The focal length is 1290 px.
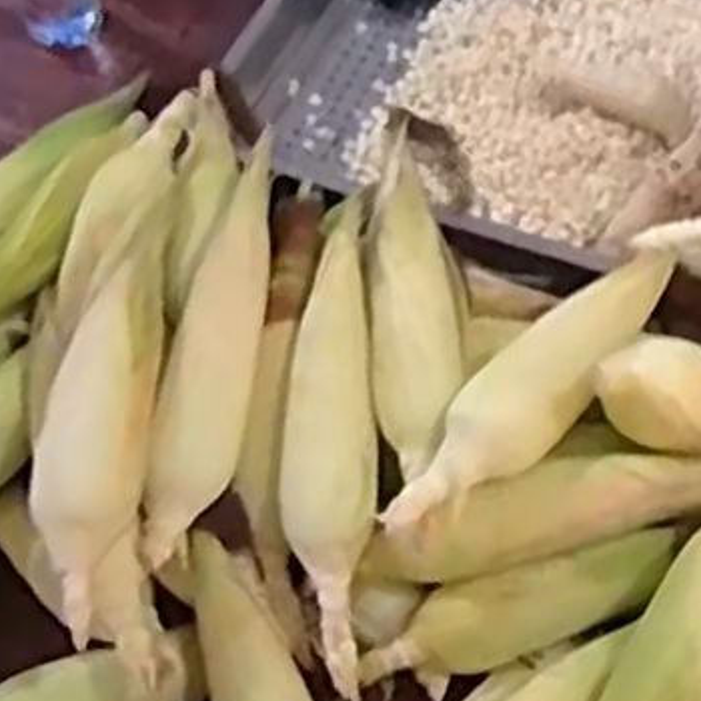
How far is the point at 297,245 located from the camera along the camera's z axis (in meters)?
0.81

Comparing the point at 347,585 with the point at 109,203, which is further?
the point at 109,203

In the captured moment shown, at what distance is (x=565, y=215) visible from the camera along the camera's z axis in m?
0.96

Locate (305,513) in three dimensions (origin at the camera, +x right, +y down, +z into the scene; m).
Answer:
(-0.025, 0.092, 0.731)

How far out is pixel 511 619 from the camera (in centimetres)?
71.9

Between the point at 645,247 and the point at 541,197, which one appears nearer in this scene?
the point at 645,247

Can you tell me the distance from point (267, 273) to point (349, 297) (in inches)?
2.38

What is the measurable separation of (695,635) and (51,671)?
1.202ft

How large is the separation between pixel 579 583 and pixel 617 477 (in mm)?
64

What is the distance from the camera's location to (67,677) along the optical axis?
749mm

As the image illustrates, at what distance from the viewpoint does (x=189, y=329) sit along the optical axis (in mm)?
758

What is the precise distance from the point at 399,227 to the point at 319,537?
19.5 cm

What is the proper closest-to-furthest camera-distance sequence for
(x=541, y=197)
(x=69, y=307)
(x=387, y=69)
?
(x=69, y=307), (x=541, y=197), (x=387, y=69)

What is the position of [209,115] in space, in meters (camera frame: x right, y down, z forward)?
(-0.098, -0.164, 0.898)

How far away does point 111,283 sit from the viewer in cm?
75.6

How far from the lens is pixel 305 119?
1036mm

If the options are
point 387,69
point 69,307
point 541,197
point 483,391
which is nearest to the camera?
point 483,391

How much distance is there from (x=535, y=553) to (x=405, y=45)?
53.6 centimetres

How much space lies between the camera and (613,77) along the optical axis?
1.01 meters

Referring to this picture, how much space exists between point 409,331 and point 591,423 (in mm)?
119

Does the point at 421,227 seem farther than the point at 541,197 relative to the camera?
No

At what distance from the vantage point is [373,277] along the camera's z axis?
2.520ft

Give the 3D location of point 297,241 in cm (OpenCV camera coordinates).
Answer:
(-3.3, -6.8, 80.7)
